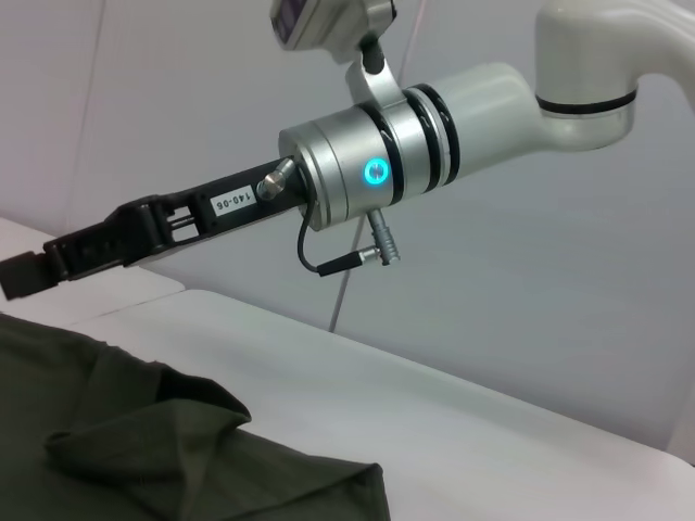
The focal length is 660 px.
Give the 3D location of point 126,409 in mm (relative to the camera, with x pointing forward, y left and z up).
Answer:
(458, 147, -100)

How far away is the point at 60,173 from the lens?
873mm

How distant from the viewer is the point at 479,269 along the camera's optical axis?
2.474 feet

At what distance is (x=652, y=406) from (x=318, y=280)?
398 mm

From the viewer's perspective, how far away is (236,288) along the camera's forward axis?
83.2cm

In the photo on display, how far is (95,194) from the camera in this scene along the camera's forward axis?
2.839 ft

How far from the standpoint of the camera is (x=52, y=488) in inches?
14.39

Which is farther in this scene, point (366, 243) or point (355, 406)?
point (366, 243)

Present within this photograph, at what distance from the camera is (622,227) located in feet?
2.328

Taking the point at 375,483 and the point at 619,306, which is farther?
the point at 619,306

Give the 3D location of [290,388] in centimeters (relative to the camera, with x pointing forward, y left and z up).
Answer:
(59.5, 4.5, -11.1)

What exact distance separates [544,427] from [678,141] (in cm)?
32.2

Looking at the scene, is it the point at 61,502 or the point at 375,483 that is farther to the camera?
the point at 375,483

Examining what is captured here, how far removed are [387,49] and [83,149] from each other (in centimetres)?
41.2

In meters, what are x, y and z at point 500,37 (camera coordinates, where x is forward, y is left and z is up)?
(0.709, -0.170, 0.243)

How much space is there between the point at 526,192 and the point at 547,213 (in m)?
0.032

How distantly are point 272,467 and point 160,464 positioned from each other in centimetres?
7.2

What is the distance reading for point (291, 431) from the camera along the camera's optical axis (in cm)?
51.4

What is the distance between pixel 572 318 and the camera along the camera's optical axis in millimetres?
736

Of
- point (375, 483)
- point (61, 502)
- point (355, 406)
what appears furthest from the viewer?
point (355, 406)

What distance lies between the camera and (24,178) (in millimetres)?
886

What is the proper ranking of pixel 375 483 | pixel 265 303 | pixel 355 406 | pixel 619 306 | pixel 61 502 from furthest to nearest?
pixel 265 303, pixel 619 306, pixel 355 406, pixel 375 483, pixel 61 502

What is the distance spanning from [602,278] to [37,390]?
1.845 feet
